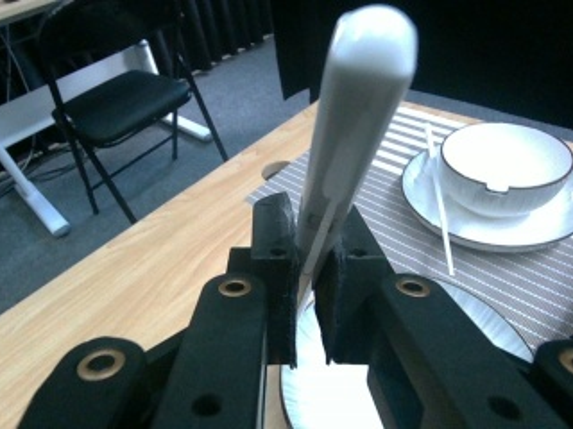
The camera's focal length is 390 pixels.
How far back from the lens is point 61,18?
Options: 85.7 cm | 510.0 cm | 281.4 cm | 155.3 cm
85.7 cm
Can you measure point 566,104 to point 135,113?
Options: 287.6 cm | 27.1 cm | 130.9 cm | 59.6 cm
130.9 cm
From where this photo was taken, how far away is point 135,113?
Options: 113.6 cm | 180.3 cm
113.6 cm
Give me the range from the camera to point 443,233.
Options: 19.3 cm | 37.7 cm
37.7 cm
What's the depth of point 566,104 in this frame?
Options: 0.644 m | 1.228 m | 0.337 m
1.228 m
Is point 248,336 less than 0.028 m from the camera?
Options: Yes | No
No
